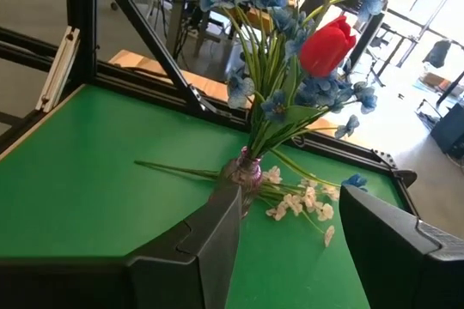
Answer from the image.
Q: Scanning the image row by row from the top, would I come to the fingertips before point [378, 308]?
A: Yes
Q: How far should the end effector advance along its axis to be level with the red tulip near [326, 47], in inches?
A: About 5.0in
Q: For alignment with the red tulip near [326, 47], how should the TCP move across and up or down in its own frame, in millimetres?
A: Right 31mm / up 56mm
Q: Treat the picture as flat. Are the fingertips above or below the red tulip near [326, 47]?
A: Below
